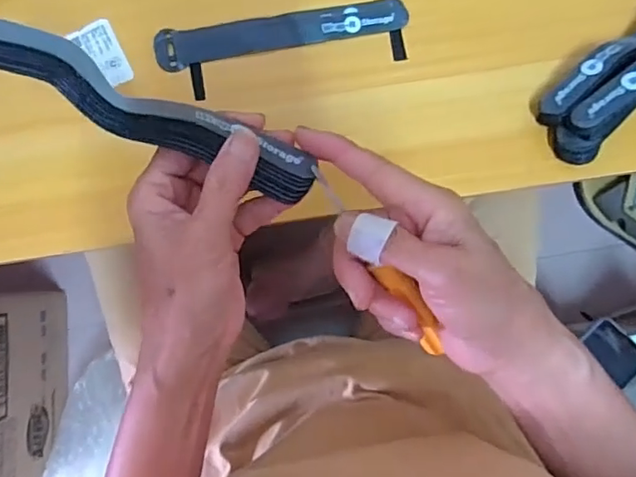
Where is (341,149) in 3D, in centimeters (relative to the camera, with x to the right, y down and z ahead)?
(0.9, -4.5, 26.6)

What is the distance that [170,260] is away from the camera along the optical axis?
0.780 feet

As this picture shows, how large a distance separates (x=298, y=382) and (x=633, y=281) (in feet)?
2.443

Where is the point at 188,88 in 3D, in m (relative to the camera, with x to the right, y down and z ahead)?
(-0.106, -0.121, 0.409)

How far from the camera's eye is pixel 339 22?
421mm

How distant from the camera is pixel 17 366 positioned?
27.27 inches

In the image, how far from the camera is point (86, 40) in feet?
1.332

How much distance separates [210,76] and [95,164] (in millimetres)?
133

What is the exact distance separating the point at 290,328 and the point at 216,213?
0.504 metres

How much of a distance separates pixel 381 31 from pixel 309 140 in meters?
0.204

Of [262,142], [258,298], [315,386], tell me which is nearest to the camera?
[262,142]

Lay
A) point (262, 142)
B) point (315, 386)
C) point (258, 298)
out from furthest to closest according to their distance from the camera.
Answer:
1. point (258, 298)
2. point (315, 386)
3. point (262, 142)

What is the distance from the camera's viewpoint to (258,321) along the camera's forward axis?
2.412 ft

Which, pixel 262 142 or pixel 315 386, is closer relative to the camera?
pixel 262 142

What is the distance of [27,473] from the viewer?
70.6 centimetres

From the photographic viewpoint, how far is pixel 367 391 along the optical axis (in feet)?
1.274

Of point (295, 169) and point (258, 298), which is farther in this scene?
point (258, 298)

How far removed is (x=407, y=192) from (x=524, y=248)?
335 millimetres

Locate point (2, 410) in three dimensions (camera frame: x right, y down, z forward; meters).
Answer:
(-0.413, 0.224, 0.652)

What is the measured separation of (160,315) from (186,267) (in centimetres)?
2.6

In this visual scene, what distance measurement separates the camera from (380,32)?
0.426 m

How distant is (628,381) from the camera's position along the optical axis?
0.766m
